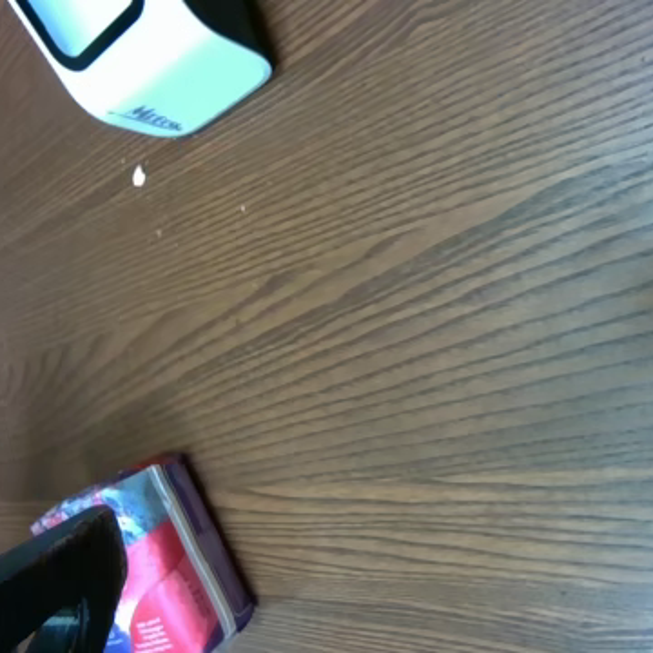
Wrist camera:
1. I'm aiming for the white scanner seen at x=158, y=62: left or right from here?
left
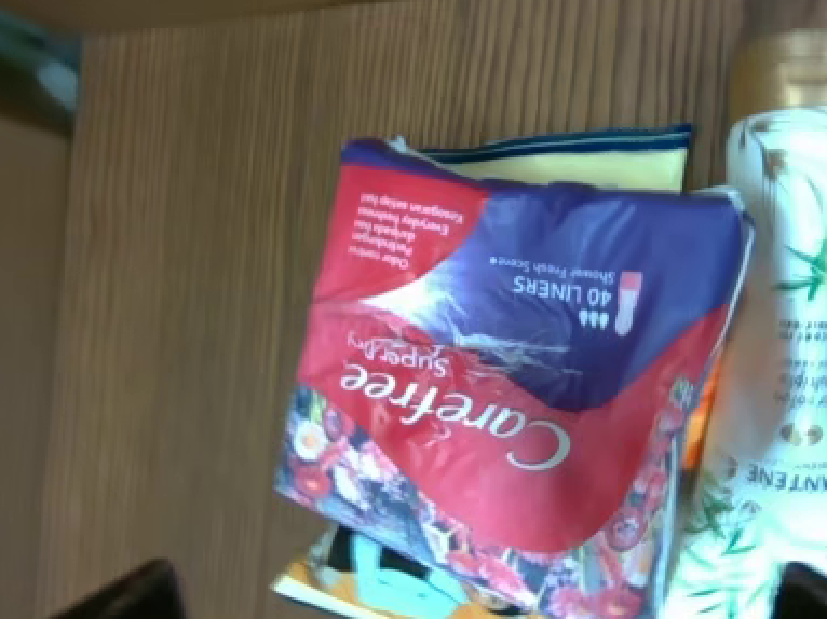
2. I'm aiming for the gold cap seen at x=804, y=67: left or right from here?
right
